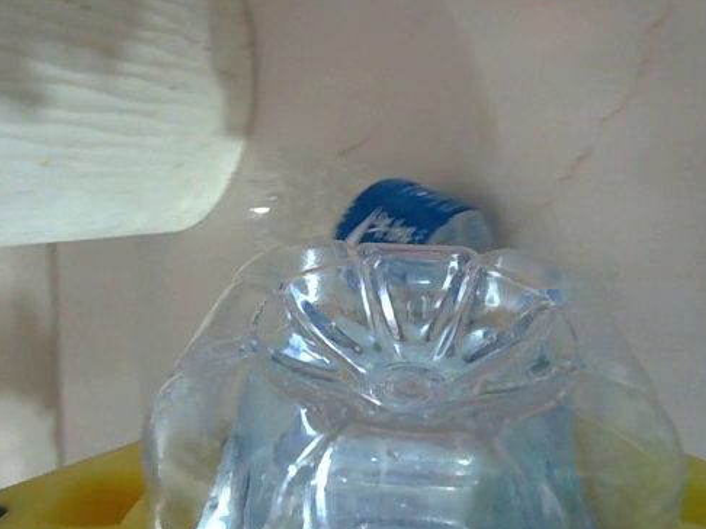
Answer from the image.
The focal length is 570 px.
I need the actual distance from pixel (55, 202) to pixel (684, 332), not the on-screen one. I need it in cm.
approx. 32.7cm
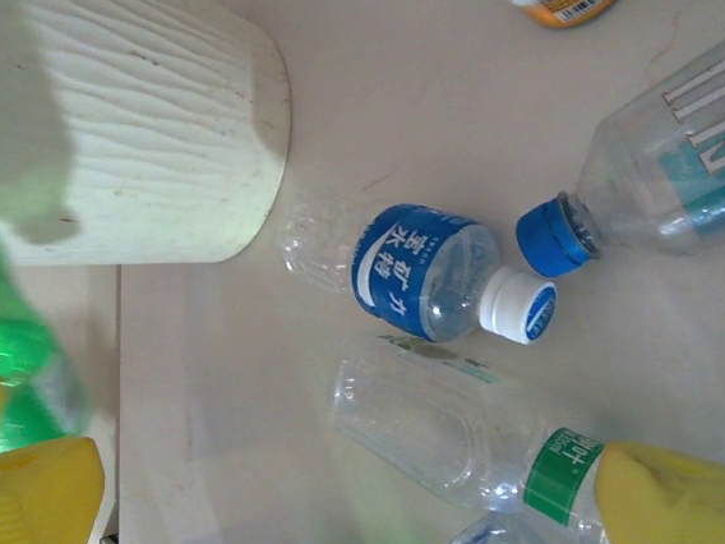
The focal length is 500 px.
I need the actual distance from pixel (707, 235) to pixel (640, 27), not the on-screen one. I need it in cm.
approx. 10.8cm
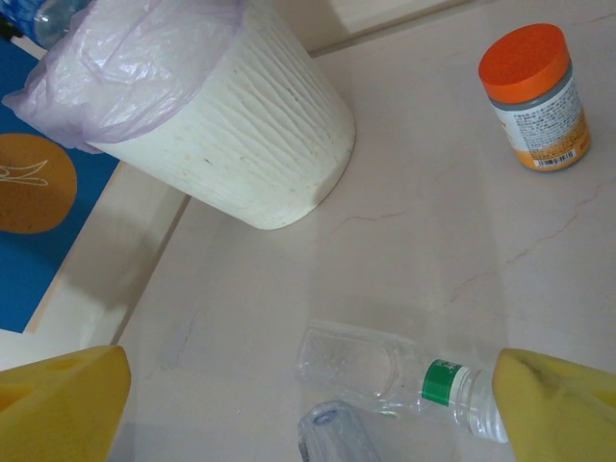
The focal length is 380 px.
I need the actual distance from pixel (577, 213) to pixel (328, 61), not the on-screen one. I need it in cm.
approx. 46.1cm
